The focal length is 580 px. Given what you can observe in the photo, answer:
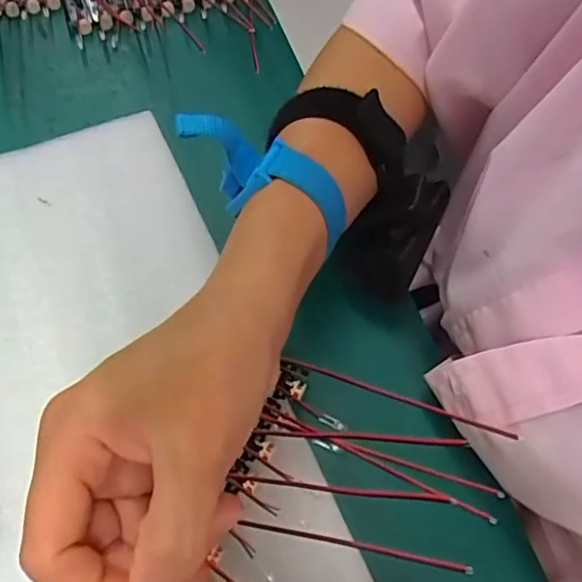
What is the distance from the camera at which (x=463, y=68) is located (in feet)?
0.888

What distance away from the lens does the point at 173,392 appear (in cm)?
15.9

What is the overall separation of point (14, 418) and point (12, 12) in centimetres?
32.8

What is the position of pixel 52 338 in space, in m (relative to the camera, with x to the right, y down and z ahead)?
(-0.121, 0.024, 0.279)

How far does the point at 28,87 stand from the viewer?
381mm

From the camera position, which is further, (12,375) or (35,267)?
(35,267)

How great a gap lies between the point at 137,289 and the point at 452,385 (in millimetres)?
158

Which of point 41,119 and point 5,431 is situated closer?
point 5,431

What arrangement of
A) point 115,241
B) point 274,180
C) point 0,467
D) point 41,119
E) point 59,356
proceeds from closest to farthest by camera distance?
point 274,180
point 0,467
point 59,356
point 115,241
point 41,119

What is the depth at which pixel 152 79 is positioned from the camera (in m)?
0.395

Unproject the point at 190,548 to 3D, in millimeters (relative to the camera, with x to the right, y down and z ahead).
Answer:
(-27, 66, 150)

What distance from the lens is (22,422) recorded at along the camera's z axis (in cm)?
25.8

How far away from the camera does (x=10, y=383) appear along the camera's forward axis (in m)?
0.266

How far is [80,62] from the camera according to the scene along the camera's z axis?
0.397 m

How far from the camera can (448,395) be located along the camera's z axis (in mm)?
255

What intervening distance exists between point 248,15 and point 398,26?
0.543 feet

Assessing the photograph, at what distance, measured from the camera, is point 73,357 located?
0.905 ft

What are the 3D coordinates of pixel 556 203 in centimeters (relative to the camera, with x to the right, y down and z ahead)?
(9.6, -3.3, 22.9)

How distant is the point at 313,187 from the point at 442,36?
0.329 ft

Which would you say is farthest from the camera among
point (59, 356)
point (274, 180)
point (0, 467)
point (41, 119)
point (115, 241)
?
point (41, 119)

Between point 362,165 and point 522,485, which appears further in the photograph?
point 362,165

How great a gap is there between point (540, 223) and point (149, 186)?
8.08 inches

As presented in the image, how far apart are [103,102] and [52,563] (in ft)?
1.045
